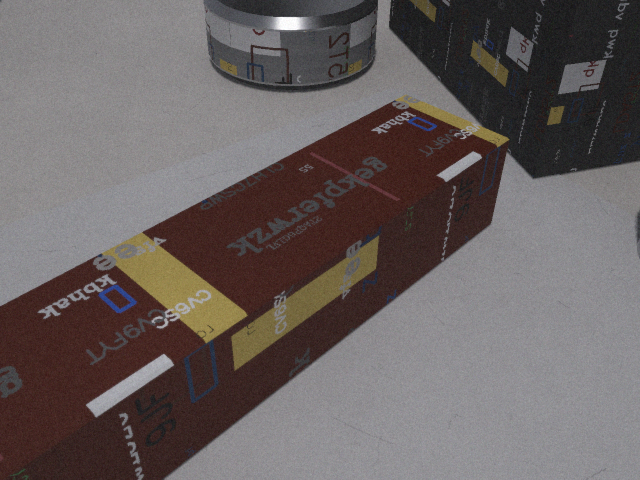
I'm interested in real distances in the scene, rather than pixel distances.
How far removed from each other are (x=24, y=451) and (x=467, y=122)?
0.541 feet

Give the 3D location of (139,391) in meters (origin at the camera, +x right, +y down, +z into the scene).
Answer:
(-0.038, 0.032, 0.142)

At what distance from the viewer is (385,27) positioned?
0.383 metres

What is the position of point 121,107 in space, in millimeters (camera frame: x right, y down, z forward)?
(-90, -60, 308)

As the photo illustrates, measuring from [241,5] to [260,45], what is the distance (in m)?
0.022

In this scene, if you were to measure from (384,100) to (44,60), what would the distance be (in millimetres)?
173

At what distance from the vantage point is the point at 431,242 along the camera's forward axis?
214mm

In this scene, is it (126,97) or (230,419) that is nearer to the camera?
(230,419)

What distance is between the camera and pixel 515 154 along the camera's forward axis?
0.906 ft

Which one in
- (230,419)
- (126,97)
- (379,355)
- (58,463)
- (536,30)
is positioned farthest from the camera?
(126,97)

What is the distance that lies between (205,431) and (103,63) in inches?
9.26

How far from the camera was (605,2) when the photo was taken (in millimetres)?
226

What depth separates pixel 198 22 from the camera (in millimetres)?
385

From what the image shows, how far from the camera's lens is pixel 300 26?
30.1 centimetres

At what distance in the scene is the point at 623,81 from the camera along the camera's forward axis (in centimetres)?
24.9

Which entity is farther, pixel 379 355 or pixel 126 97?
pixel 126 97

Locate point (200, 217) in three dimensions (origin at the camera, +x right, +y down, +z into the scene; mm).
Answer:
(-33, -6, 186)

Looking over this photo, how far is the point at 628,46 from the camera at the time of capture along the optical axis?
0.240 meters

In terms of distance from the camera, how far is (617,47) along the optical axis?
0.784ft

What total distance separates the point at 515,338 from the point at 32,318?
132 millimetres

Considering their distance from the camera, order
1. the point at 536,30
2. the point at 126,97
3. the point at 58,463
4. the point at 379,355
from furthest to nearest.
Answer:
the point at 126,97, the point at 536,30, the point at 379,355, the point at 58,463

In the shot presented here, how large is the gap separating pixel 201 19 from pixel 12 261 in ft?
0.700

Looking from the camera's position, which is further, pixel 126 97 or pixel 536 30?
pixel 126 97
